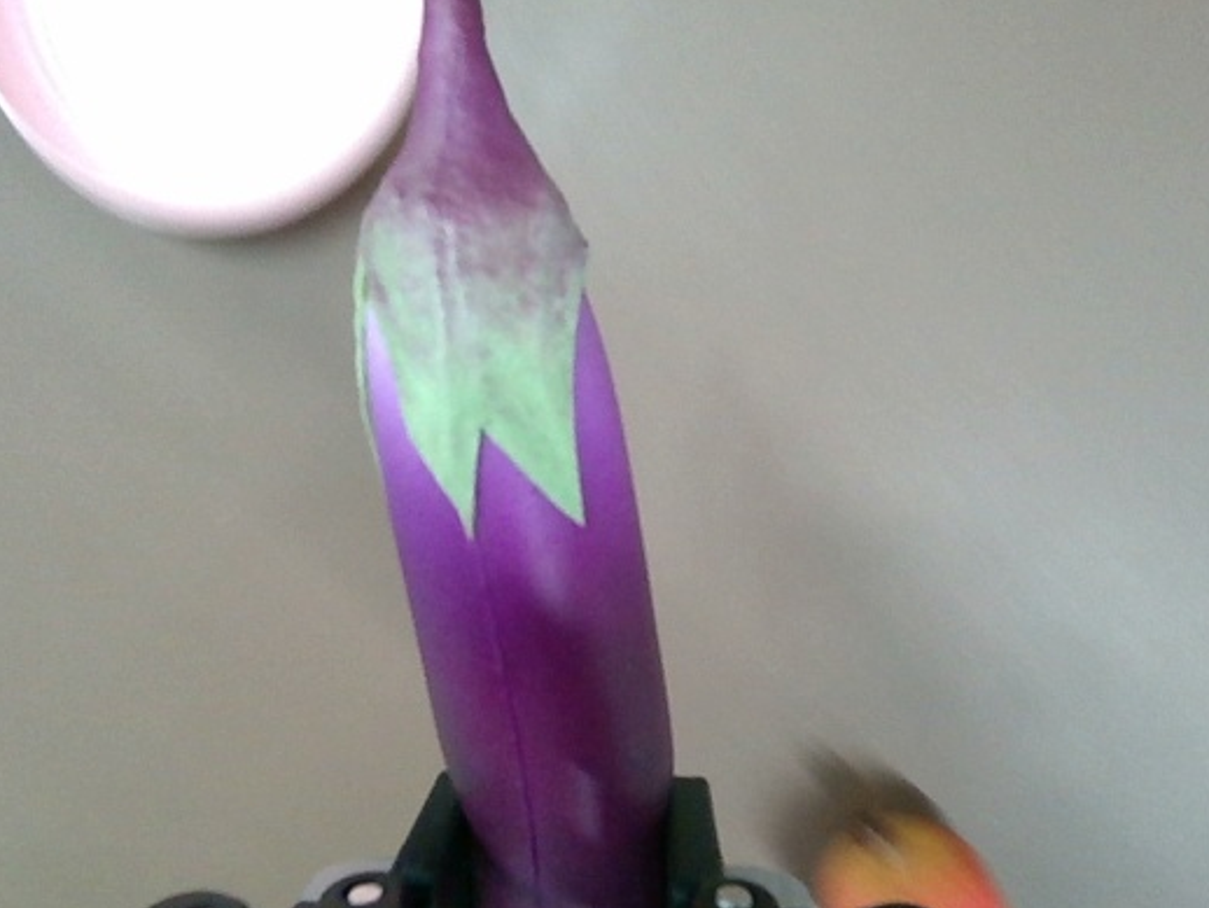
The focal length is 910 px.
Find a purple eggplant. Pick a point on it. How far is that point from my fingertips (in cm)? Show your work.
Where the fingertips would meet: pixel (571, 860), depth ≈ 16.4 cm
Purple eggplant: pixel (488, 390), depth ≈ 11.7 cm
Forward = object depth - fingertip depth = 11.7 - 16.4 = -4.7 cm
Right of the fingertips ≈ -0.8 cm
Down from the fingertips ≈ -7.9 cm
Straight-line distance = √(forward² + right² + down²) = √((-4.7)² + (-0.8)² + (-7.9)²) = 9.2 cm
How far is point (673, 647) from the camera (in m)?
0.41
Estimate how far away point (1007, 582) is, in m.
0.39
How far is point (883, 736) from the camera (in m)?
0.41
